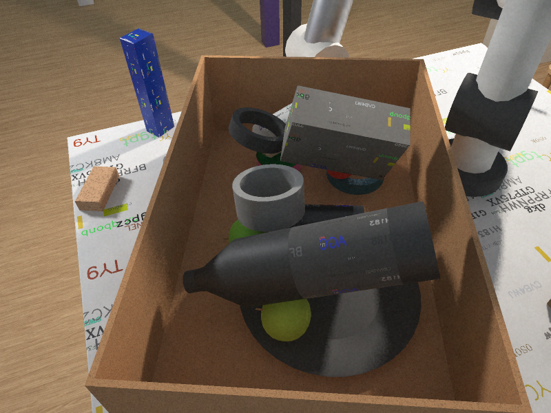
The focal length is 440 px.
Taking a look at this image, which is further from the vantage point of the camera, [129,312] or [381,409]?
[129,312]

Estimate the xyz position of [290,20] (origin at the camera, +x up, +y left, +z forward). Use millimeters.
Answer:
(819, -68, 1953)

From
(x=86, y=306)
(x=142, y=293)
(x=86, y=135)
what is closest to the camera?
(x=142, y=293)

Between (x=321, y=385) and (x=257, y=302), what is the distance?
0.473ft

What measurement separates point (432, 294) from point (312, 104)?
1.082 feet

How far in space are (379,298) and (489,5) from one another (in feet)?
1.869

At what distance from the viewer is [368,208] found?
2.538 ft

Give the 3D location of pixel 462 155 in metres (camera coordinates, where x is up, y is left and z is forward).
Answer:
(0.089, -0.325, 0.769)

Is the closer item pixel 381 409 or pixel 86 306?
pixel 381 409

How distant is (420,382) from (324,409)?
214 mm

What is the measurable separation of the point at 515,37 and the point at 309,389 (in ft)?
1.847

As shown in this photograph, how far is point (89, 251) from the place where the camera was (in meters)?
0.725

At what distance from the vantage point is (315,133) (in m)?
0.600

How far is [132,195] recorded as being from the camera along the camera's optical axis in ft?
2.655

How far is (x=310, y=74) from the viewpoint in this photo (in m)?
0.818

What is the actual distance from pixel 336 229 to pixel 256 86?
1.451 ft

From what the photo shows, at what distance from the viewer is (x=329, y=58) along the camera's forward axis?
79.5 centimetres

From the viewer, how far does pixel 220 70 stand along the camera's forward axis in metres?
0.824

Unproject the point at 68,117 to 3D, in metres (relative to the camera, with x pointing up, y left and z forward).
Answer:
(0.494, 1.147, 2.454)

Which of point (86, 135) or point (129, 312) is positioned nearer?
point (129, 312)

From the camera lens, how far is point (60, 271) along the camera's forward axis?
1758 millimetres

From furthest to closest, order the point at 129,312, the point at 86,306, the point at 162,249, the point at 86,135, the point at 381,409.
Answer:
the point at 86,135 → the point at 86,306 → the point at 162,249 → the point at 129,312 → the point at 381,409

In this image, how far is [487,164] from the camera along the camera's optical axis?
76.9 cm
